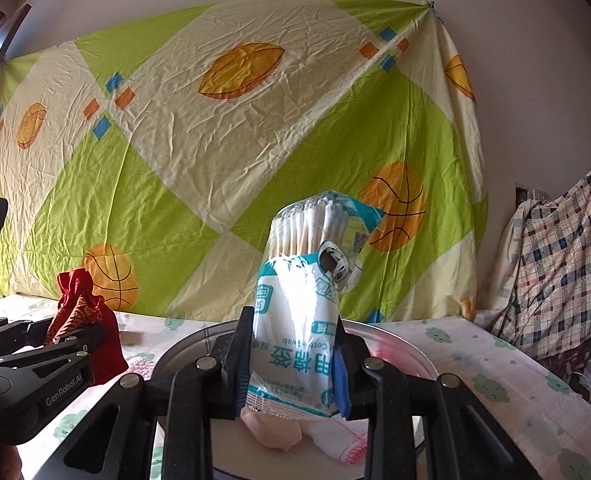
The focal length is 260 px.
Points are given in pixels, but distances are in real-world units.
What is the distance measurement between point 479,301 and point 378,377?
1.855 feet

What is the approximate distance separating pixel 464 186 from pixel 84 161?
0.740 meters

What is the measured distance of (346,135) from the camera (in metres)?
0.420

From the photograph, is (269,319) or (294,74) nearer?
(269,319)

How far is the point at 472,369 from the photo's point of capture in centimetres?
27.0

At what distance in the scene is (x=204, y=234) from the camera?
414mm

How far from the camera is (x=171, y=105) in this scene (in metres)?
0.373

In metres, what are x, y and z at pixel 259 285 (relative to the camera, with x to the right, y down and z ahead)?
(-0.016, 0.020, 0.113)

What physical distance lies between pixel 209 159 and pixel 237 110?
0.095 meters

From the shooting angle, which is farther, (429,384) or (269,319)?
(269,319)

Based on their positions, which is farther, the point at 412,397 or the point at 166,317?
the point at 166,317

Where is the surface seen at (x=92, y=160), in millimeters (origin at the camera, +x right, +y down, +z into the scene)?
(-390, -158, 366)

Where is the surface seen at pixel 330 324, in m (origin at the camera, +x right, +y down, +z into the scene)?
(0.013, 0.032, 0.093)

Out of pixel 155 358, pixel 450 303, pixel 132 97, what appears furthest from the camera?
pixel 450 303

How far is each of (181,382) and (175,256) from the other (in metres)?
0.395

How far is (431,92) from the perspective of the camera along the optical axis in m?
0.411

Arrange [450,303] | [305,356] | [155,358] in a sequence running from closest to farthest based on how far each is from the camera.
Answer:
[305,356] < [155,358] < [450,303]

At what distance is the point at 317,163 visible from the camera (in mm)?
423

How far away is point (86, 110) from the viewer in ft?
1.147

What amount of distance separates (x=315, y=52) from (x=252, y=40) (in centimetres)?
11.9

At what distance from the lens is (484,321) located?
0.432 meters

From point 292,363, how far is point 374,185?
400 mm

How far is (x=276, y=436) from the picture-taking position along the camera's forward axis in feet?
0.536
